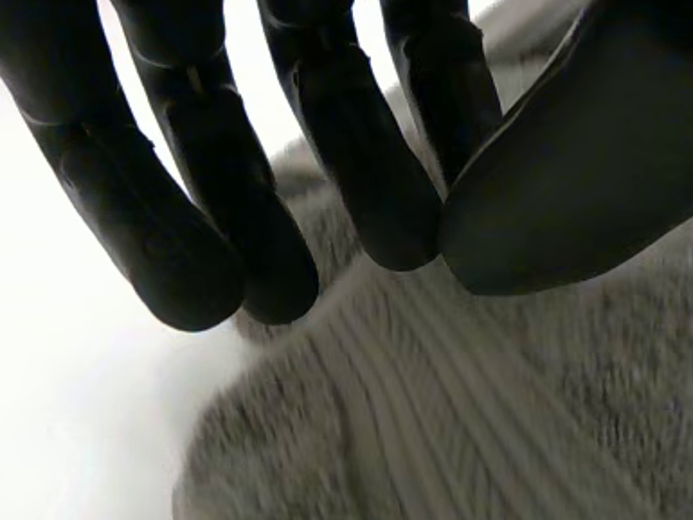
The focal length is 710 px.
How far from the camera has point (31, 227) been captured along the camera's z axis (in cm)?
38.3

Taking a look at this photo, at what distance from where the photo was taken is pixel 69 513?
0.801 ft

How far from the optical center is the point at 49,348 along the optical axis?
1.016ft

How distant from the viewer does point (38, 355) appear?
12.15 inches

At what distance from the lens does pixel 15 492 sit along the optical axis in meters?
0.260

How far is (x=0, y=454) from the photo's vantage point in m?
0.276

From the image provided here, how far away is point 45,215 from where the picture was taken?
38.7 cm

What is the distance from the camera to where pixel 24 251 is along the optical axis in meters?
0.370
